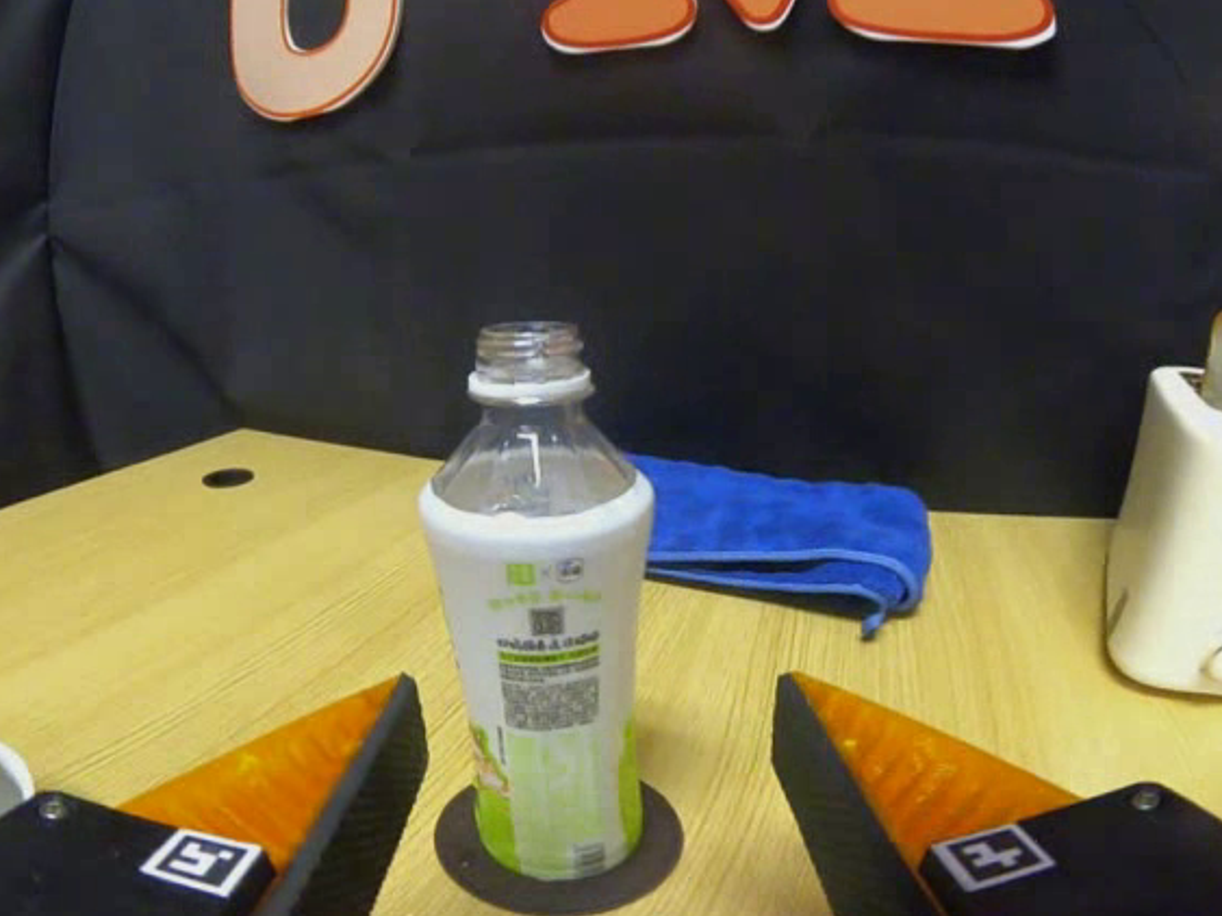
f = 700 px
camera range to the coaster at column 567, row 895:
18.6 cm
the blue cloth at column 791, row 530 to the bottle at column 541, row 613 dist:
28.8 cm
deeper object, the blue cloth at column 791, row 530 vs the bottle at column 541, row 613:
the blue cloth
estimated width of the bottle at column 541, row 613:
4.7 cm
